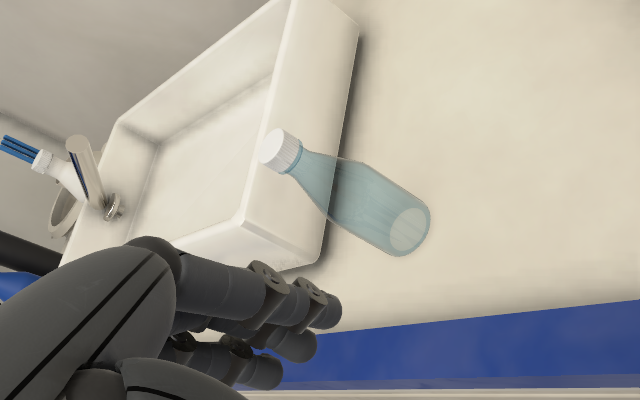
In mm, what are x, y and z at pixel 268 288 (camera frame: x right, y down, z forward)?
(-13, 22, 147)

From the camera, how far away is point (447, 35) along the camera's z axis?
1.962ft

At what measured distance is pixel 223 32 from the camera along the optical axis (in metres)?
1.174

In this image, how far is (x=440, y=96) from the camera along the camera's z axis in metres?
0.565

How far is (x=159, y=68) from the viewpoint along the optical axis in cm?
131.4

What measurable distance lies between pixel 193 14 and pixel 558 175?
90.1 centimetres

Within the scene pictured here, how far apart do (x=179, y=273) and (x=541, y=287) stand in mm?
333

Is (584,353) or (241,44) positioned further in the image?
(241,44)

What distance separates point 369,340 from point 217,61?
0.500m

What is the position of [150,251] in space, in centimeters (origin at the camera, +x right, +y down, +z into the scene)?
(-3.3, 1.0, 11.5)

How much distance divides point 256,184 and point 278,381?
1.210 feet

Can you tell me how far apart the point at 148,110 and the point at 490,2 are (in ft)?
1.929

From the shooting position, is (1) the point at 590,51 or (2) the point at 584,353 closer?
(2) the point at 584,353

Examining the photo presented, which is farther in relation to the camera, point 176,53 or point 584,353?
point 176,53

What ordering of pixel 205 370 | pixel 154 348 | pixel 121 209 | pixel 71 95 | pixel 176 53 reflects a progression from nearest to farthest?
1. pixel 154 348
2. pixel 205 370
3. pixel 121 209
4. pixel 176 53
5. pixel 71 95

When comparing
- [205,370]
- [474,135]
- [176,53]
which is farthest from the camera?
[176,53]

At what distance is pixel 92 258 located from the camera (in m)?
0.103

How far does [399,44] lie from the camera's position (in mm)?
657

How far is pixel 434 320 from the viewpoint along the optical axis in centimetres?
45.4

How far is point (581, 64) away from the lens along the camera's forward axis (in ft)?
1.492

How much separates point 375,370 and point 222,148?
19.07 inches

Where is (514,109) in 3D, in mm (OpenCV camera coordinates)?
(163, -76, 486)

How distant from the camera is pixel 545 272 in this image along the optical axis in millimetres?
401
